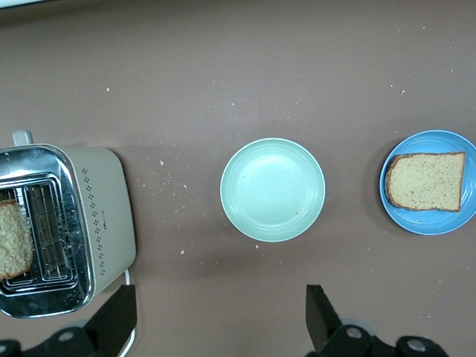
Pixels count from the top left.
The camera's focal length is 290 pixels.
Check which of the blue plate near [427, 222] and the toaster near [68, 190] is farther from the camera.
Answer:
The blue plate
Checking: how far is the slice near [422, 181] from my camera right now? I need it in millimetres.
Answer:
534 mm
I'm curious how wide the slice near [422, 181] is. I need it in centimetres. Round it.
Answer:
14 cm
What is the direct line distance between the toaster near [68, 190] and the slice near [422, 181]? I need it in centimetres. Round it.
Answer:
59 cm
